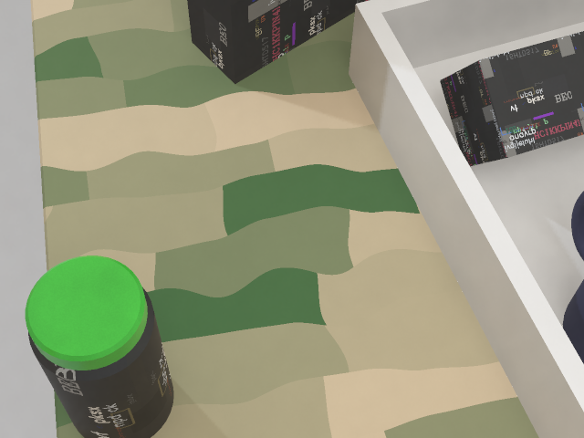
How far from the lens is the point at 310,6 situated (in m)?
0.693

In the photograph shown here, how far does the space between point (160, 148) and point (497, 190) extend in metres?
0.248

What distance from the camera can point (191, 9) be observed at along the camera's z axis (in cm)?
68.5

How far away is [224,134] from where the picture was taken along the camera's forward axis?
67.2 centimetres

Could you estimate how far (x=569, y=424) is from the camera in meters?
0.504

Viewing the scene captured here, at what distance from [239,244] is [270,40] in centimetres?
16.9

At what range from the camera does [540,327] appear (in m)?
0.509

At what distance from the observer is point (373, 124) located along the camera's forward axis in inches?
26.75

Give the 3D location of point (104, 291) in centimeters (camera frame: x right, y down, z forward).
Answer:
(-9.4, 3.6, 45.2)

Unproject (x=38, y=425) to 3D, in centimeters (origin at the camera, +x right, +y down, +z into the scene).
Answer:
(-39.0, 31.8, 139.3)

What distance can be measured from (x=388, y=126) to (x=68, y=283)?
0.287 meters

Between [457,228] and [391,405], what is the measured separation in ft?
0.396

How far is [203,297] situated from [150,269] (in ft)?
0.139

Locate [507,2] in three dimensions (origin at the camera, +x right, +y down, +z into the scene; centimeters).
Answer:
(16.4, -16.5, 68.0)

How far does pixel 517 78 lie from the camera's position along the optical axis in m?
0.588

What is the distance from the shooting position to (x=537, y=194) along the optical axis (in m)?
0.644

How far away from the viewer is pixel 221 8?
2.104 ft
